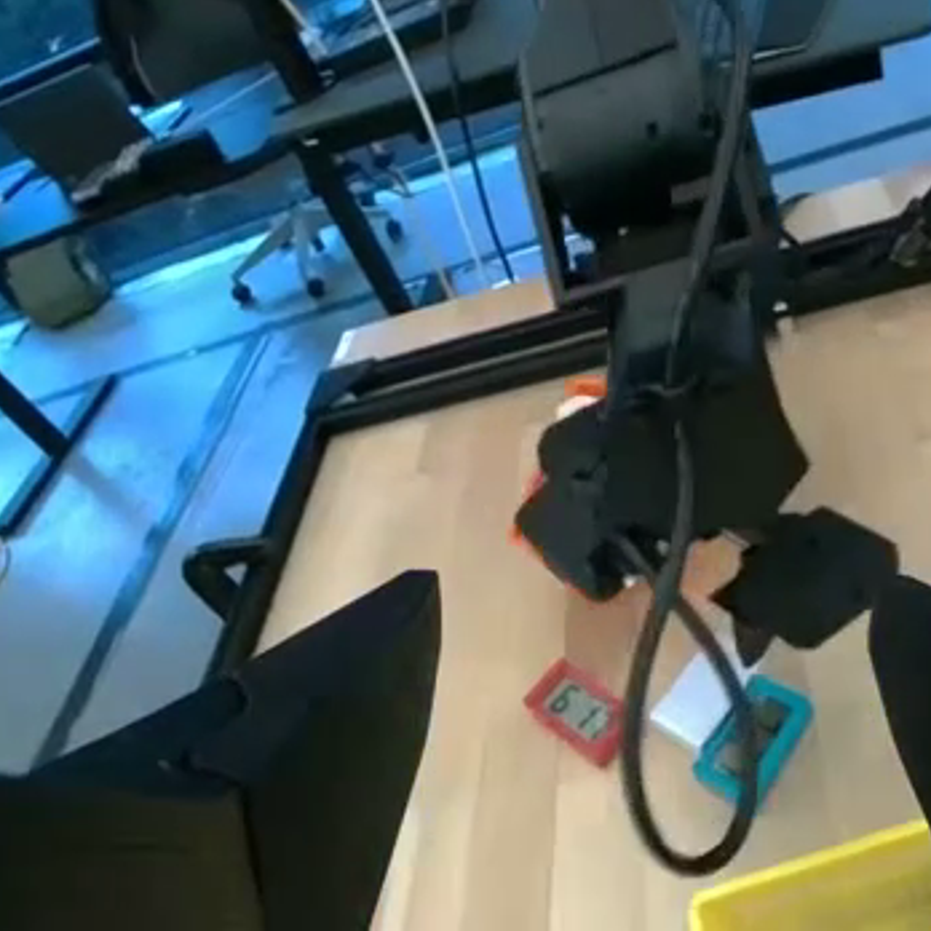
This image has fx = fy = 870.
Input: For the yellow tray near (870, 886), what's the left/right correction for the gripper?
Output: Right by 110 millimetres
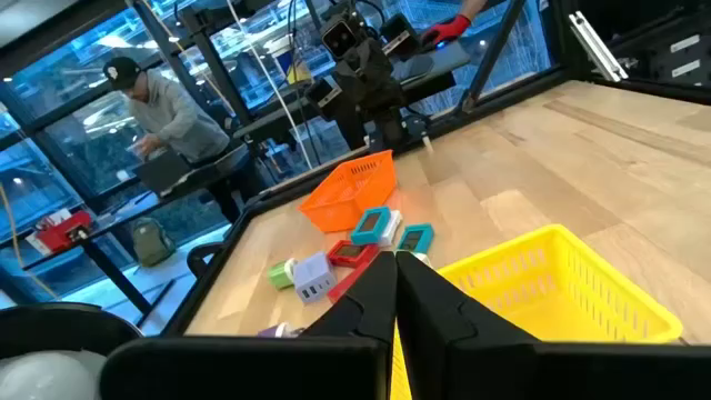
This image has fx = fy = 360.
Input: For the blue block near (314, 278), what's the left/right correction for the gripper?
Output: Left by 62 millimetres
